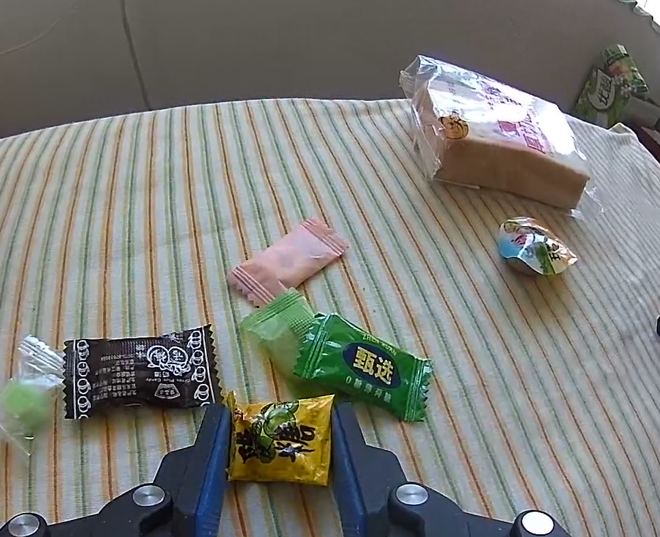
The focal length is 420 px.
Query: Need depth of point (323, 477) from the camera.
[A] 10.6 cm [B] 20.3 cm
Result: [A]
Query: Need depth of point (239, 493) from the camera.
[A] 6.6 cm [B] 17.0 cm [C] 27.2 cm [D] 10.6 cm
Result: [D]
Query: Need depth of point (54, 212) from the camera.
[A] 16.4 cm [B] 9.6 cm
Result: [A]
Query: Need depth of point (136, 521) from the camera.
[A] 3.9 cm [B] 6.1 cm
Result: [B]
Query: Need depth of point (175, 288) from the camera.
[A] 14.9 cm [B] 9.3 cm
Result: [A]
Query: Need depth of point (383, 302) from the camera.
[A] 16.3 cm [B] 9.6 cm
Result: [A]
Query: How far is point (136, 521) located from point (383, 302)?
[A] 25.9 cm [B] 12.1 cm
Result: [B]
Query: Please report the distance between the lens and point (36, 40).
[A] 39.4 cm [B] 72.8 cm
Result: [A]
